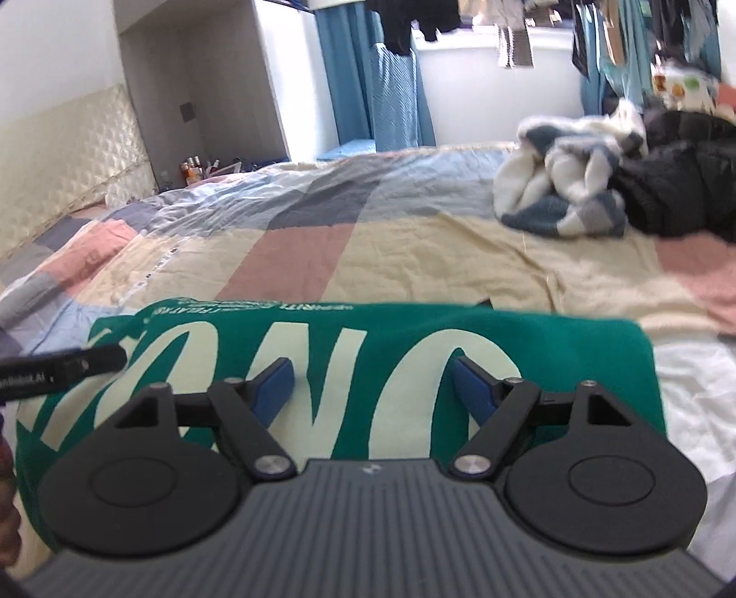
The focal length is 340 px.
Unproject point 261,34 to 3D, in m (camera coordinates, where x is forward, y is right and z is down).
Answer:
(1.115, -0.476, -1.080)

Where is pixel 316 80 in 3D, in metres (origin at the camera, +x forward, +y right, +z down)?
(1.723, -0.323, -1.201)

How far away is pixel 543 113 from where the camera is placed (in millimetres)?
1947

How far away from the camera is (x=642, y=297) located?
10.11 inches

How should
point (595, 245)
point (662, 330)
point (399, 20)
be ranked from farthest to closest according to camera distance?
point (399, 20) > point (595, 245) > point (662, 330)

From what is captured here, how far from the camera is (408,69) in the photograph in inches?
56.28

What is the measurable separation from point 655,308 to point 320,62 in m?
2.179

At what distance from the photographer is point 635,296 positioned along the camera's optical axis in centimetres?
26.1

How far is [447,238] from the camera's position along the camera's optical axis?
1.390ft

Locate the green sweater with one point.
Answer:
(368, 331)

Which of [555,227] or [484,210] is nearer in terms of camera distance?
[555,227]

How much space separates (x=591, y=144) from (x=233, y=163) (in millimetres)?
1366

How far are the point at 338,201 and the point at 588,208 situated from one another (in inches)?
16.67

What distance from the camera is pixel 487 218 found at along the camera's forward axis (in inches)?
17.83

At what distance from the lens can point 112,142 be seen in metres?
0.893

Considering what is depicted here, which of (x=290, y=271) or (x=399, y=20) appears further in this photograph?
(x=399, y=20)

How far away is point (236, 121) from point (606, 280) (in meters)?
1.566

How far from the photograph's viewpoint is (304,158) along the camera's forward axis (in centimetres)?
157.9
